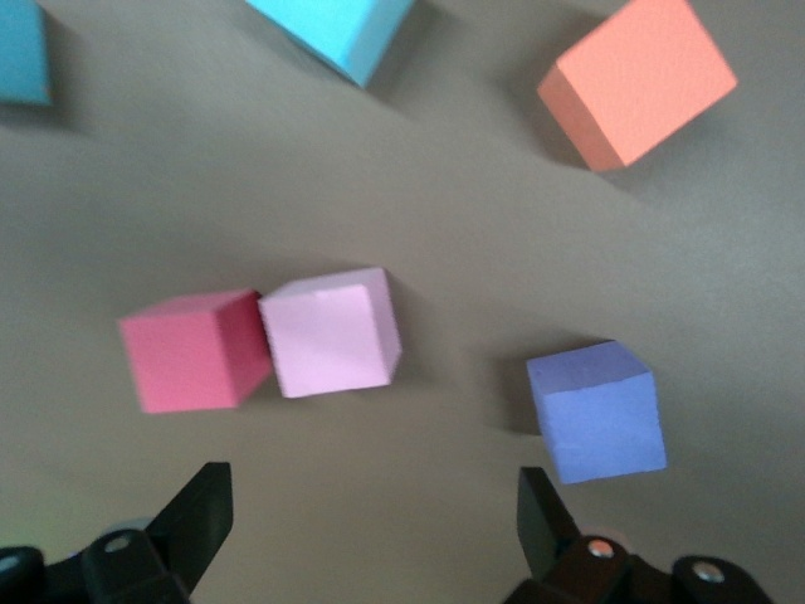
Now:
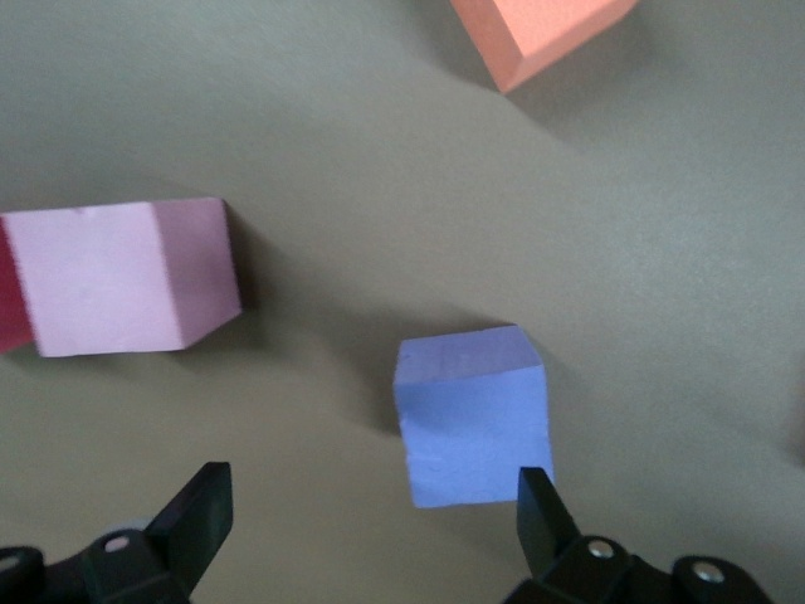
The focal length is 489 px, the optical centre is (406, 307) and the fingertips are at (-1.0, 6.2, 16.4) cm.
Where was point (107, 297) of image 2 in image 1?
[333, 352]
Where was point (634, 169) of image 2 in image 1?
[699, 216]
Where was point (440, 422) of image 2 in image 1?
[578, 419]
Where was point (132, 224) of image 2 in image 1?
[351, 301]
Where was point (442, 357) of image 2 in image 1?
[568, 371]
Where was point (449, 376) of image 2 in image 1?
[581, 385]
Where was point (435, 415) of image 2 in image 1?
[574, 414]
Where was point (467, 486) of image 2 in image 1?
[601, 465]
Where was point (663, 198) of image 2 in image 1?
[723, 235]
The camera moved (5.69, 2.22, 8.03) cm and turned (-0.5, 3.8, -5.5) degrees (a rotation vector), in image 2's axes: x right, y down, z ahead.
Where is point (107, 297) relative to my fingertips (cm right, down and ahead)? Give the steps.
Match in image 1: (333, 352)
Lens distortion: small
With the camera's turn undone = (333, 352) rotated by (0.5, -3.8, 5.5) degrees = (296, 339)
Parallax in x = 296 - 107 = 189 px
Pixels from centre = 296 - 406 = -110 px
Depth = (focal length * move right - pixels from centre * move ahead) / parallax = (489 * 5.69 - (-110) * 8.03) / 189 = (2782.41 - (-883.3)) / 189 = 3665.71 / 189 = 19.4 cm
Right of the camera = (x - centre x) * depth / focal length = (107 - 406) * 19.4 / 489 = -11.9 cm
Down from the camera = (y - centre y) * depth / focal length = (297 - 307) * 19.4 / 489 = -0.4 cm
From the fingertips = (right, down, depth) - fingertips = (-11.9, -0.4, 19.4) - (-1.0, 6.2, 16.4) = (-10.9, -6.6, 3.0) cm
If I closed now, would that point be between the fingertips? no
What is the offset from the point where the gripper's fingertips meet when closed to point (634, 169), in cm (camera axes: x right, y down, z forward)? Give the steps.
Match in image 1: (699, 216)
Lens distortion: small
With the camera's turn undone = (699, 216) rotated by (0.5, -3.8, 5.5) degrees = (664, 241)
Parallax in y = 241 - 169 = 72 px
Pixels from centre = 241 - 307 = -66 px
Depth = (focal length * move down - pixels from centre * move ahead) / parallax = (489 * 2.22 - (-66) * 8.03) / 72 = (1085.58 - (-529.98)) / 72 = 1615.56 / 72 = 22.4 cm
Right of the camera = (x - centre x) * depth / focal length = (634 - 406) * 22.4 / 489 = 10.4 cm
Down from the camera = (y - centre y) * depth / focal length = (169 - 307) * 22.4 / 489 = -6.3 cm
From the fingertips = (right, down, depth) - fingertips = (10.4, -6.3, 22.4) - (-1.0, 6.2, 16.4) = (11.4, -12.5, 6.0) cm
If I closed now, would that point be between the fingertips? no
